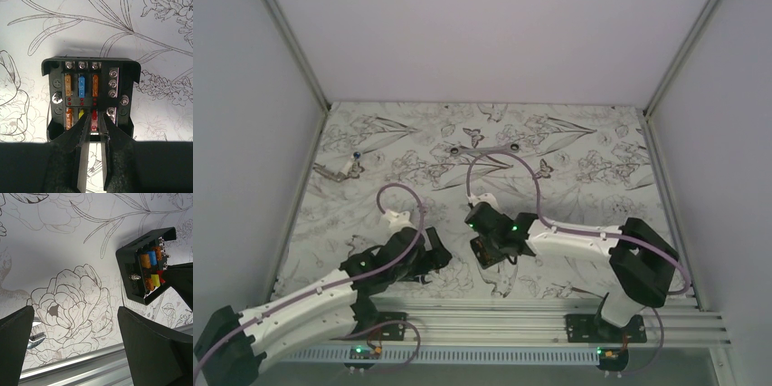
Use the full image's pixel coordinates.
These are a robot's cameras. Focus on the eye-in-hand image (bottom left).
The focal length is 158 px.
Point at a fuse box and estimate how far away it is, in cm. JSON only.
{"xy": [146, 263], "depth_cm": 20.6}
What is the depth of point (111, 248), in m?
0.215
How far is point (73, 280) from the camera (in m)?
0.196
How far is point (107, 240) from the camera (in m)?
0.208
